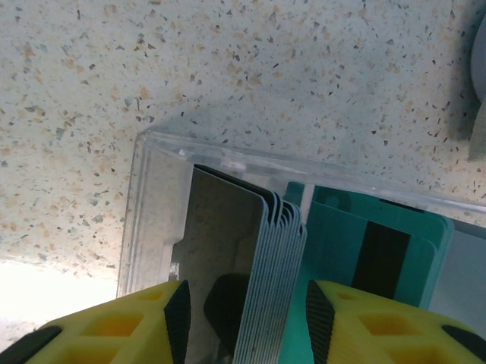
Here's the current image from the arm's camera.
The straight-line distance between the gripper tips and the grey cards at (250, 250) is 1 inch.
